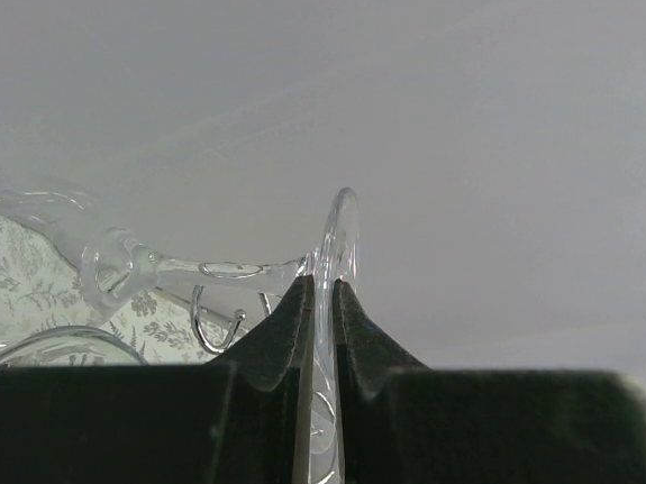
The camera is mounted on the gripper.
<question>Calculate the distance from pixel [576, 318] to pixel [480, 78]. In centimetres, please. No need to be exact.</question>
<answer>69 centimetres.</answer>
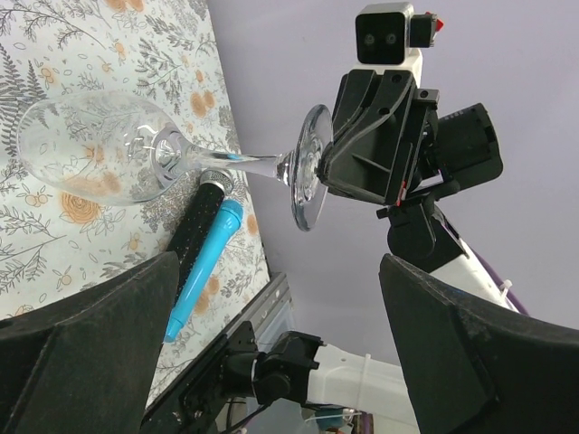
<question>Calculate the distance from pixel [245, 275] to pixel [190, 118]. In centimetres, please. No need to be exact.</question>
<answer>28 centimetres.</answer>
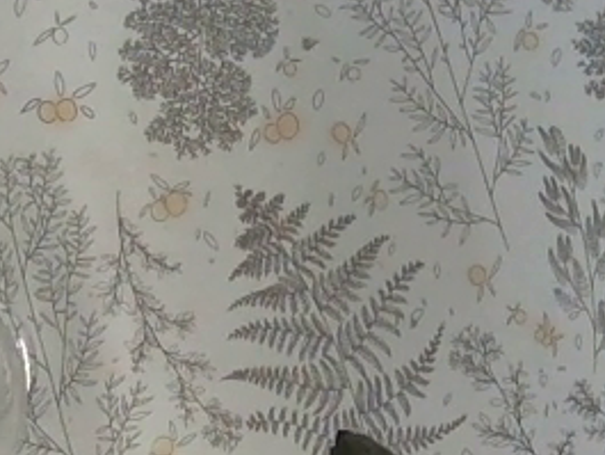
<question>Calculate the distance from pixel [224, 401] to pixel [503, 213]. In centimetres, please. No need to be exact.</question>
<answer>15 centimetres.</answer>
